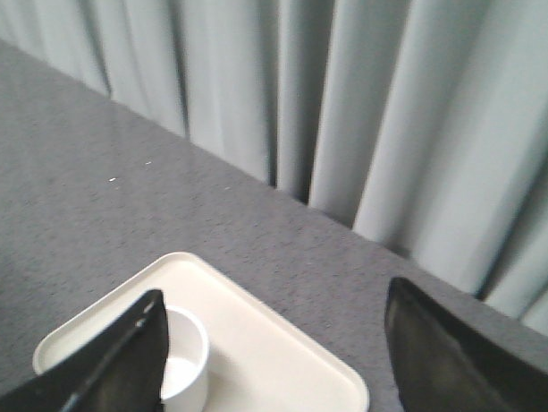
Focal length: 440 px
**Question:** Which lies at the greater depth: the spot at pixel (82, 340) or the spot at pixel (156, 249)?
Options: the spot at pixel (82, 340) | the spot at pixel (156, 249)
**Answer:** the spot at pixel (156, 249)

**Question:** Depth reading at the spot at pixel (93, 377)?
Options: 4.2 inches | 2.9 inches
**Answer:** 2.9 inches

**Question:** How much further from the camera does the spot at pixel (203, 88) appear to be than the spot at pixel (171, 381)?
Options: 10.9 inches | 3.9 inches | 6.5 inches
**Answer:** 10.9 inches

